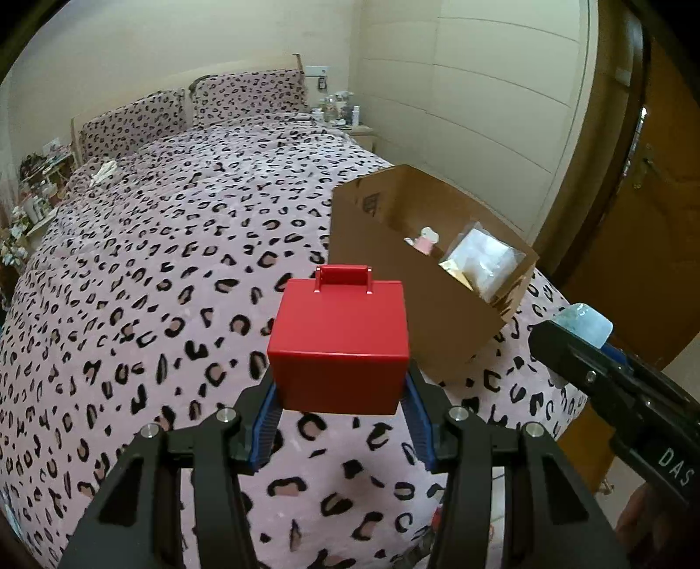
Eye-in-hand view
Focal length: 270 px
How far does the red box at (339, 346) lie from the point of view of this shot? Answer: 8.7 cm.
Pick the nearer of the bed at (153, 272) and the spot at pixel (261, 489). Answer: The spot at pixel (261, 489).
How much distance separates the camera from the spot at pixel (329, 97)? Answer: 159.9 cm.
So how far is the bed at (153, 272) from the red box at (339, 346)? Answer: 48.8 cm.
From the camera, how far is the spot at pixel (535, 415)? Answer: 29.7 cm.
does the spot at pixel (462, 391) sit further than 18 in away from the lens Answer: No.
